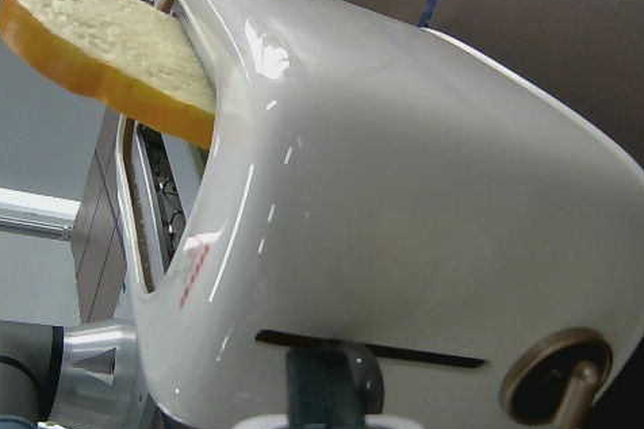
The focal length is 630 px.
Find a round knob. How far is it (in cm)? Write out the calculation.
Location: (551, 382)
Edges: (530, 425), (582, 328)
Span in pixels = sqrt((582 - 530)**2 + (425 - 328)**2) = 110 px
Real span ~ 3.7 cm
Depth = focal length * real span / span in pixels = 630 * 3.7 / 110 = 21.2 cm
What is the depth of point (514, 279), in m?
0.186
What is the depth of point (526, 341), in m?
0.192
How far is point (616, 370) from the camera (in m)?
0.205
